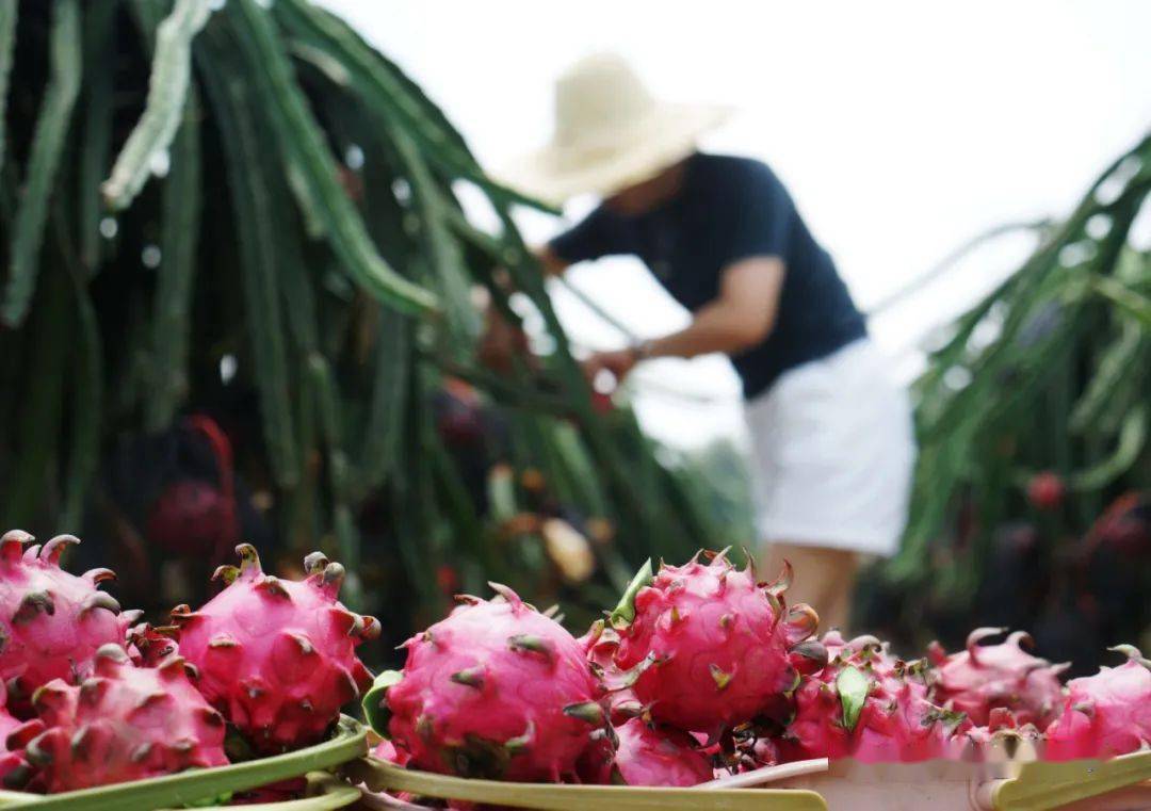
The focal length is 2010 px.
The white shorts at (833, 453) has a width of 0.37 m.
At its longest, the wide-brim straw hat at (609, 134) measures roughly 0.48 m.
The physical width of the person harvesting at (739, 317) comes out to 0.48 m.
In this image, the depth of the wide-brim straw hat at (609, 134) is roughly 3.95 m.
